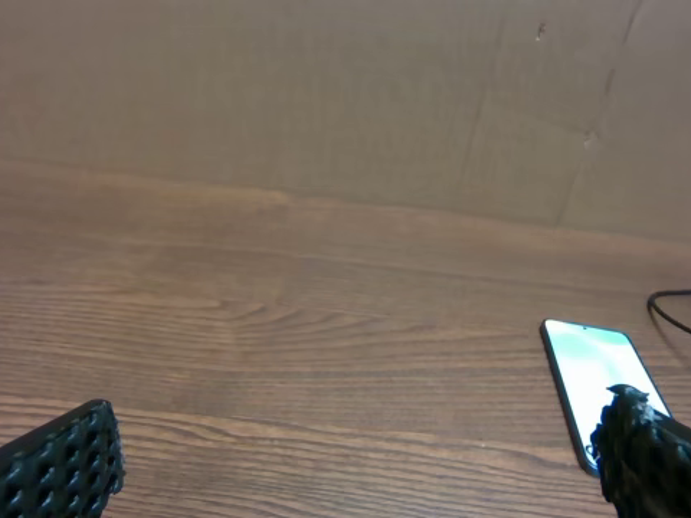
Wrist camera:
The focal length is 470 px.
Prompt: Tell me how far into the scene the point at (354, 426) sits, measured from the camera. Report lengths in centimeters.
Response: About 30.2 centimeters.

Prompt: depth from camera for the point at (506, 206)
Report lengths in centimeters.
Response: About 62.7 centimeters.

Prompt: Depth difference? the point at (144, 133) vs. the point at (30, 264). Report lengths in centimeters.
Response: About 17.6 centimeters.

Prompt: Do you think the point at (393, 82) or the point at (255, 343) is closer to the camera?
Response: The point at (255, 343).

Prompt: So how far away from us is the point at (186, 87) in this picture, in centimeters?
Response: About 55.9 centimeters.

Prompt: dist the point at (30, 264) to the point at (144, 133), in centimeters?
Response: About 24.1 centimeters.

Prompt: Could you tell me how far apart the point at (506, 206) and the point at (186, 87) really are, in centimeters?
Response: About 43.3 centimeters.

